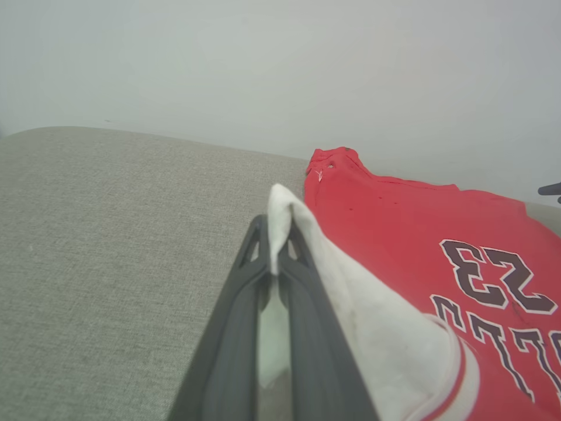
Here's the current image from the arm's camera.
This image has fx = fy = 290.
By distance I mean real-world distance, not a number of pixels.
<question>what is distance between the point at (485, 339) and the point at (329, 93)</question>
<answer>That's roughly 0.470 meters.</answer>
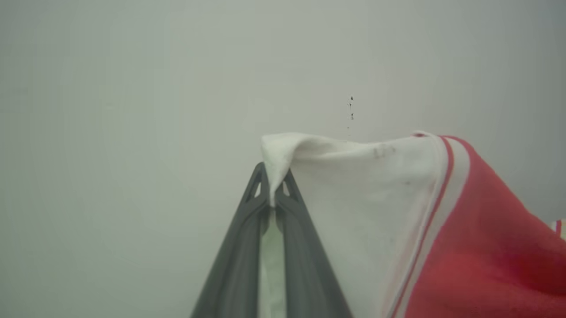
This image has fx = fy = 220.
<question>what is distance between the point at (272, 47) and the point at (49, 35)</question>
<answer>That's roughly 0.382 meters.</answer>
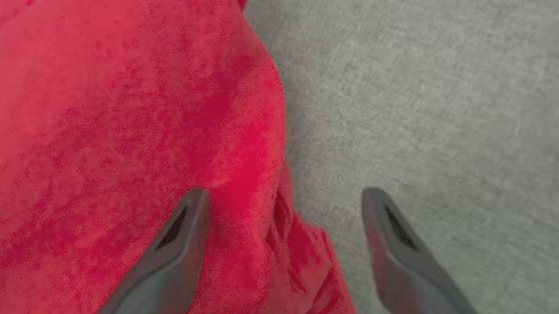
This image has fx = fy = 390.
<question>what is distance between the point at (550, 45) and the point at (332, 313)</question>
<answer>That's roughly 0.124 meters.</answer>
